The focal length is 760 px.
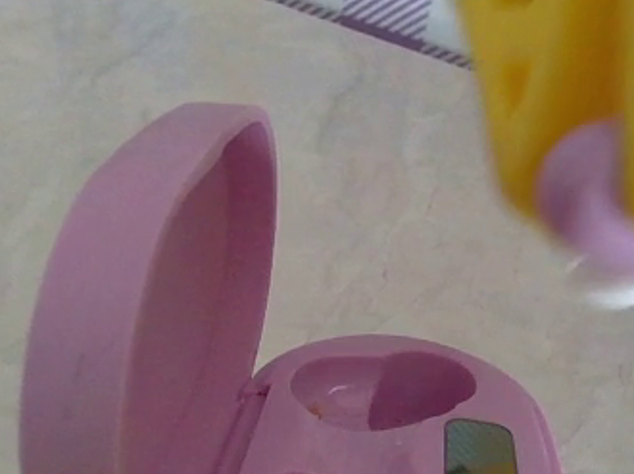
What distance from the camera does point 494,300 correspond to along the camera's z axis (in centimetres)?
44.1

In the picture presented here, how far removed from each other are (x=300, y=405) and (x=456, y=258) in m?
0.388

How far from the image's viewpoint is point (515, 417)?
92 millimetres

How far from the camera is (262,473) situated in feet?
0.263

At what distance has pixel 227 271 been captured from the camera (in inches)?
4.10

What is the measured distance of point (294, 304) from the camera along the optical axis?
1.374 ft

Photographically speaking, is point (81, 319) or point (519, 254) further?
point (519, 254)

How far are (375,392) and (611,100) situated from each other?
0.048 m

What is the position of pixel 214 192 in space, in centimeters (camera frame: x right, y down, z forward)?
(-1.2, -0.5, 9.5)

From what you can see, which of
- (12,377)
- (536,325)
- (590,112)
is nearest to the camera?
(590,112)

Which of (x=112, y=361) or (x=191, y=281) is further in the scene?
(x=191, y=281)

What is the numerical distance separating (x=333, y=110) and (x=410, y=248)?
169 millimetres

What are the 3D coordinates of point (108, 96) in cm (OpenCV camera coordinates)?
(-14.7, -9.8, 56.5)

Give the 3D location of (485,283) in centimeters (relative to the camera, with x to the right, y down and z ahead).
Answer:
(10.3, 2.8, 45.4)

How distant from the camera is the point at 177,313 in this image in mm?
88

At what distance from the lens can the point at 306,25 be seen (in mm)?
710

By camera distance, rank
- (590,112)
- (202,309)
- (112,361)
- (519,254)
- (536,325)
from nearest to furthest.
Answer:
(112,361), (590,112), (202,309), (536,325), (519,254)

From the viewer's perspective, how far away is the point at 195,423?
91 millimetres

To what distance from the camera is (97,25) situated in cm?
65.2

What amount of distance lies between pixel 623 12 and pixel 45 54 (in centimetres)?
58.8

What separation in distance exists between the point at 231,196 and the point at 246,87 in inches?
20.39

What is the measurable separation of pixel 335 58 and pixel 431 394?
1.938 feet

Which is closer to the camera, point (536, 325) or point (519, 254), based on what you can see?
point (536, 325)
